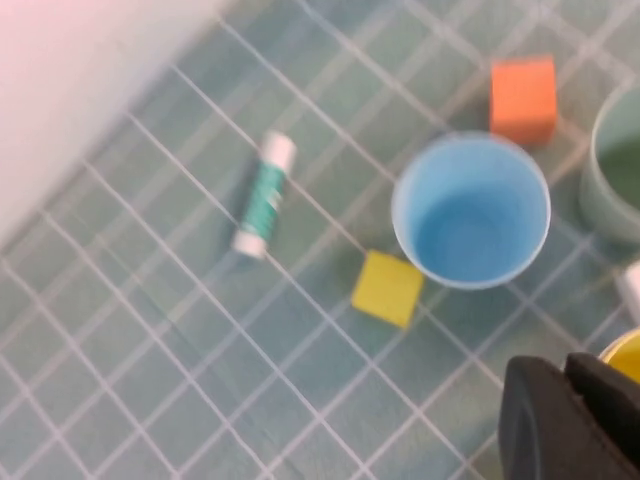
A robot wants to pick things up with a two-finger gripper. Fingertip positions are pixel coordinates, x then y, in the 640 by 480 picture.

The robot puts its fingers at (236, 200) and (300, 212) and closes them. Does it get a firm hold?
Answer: Yes

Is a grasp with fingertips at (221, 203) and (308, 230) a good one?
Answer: Yes

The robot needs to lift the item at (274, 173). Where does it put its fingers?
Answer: [[243, 192], [298, 204]]

